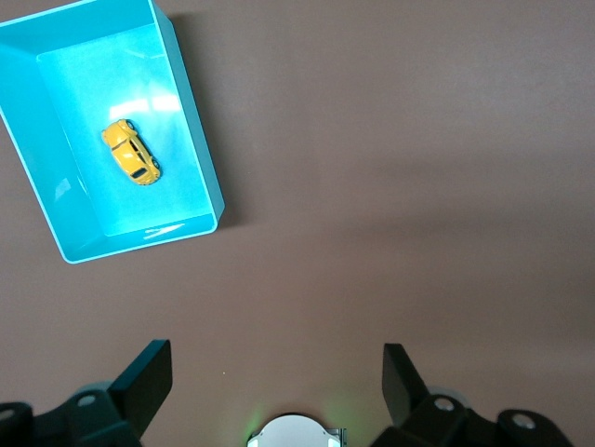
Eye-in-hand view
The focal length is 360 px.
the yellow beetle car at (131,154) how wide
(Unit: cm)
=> Somewhere near 4.8 cm.
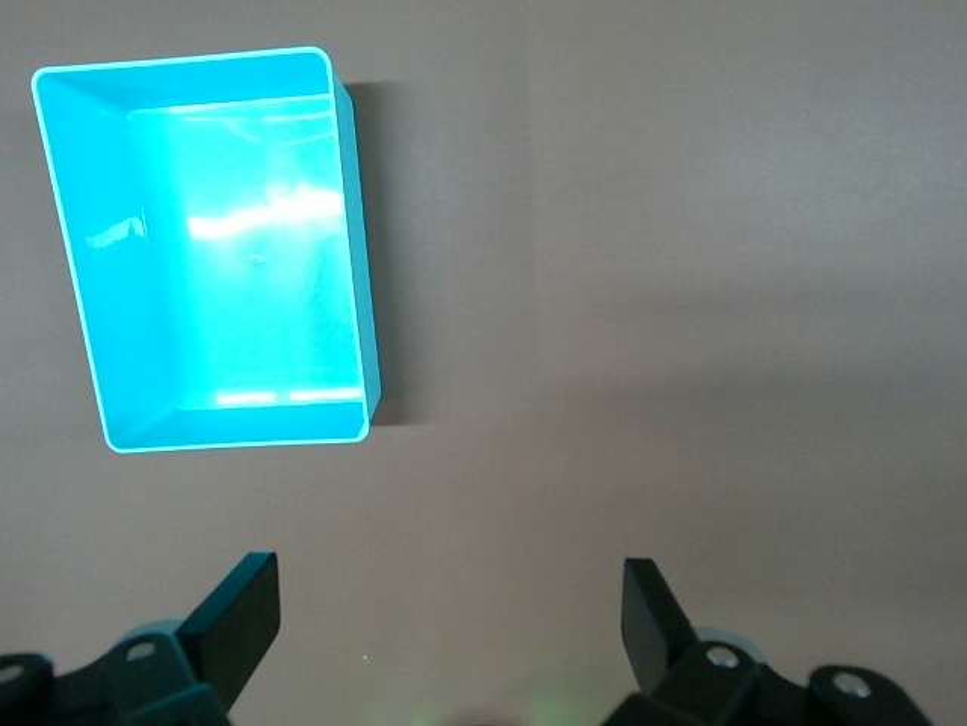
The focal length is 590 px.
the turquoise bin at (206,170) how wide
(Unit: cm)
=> Somewhere near 24.9 cm.
